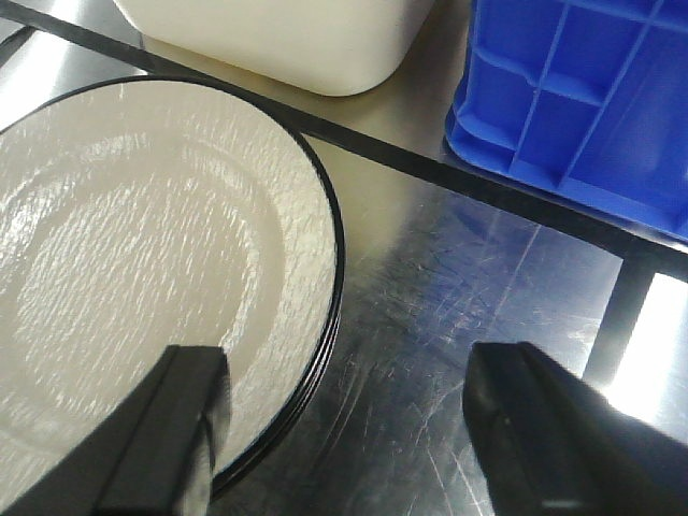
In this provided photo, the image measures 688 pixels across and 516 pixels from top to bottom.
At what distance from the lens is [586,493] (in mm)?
69

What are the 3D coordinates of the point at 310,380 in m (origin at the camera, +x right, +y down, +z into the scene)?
(-0.015, 0.064, 0.242)

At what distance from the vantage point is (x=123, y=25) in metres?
0.43

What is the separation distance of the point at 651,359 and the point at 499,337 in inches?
3.09

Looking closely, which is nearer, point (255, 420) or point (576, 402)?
point (576, 402)

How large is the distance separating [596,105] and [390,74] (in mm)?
143

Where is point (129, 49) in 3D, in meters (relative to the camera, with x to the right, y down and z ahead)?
(-0.167, -0.149, 0.420)

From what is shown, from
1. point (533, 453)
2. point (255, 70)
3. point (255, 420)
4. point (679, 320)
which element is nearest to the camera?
point (533, 453)

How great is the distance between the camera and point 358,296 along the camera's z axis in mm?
307

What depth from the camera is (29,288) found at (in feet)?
0.95

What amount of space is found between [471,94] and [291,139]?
0.11 m

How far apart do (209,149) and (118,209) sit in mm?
63

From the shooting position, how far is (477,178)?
1.101ft

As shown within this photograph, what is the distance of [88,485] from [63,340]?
230mm

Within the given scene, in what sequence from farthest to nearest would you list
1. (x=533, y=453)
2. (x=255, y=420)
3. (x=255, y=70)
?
1. (x=255, y=70)
2. (x=255, y=420)
3. (x=533, y=453)

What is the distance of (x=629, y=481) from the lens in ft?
0.23

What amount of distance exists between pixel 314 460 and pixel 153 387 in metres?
0.20

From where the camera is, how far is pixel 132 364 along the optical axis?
0.27 meters

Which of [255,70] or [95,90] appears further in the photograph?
[255,70]

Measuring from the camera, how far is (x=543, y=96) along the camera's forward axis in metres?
0.27

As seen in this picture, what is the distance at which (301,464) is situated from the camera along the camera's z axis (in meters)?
0.27

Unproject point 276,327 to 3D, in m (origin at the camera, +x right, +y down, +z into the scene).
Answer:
(-0.031, 0.042, 0.254)

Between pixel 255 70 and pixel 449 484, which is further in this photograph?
pixel 255 70
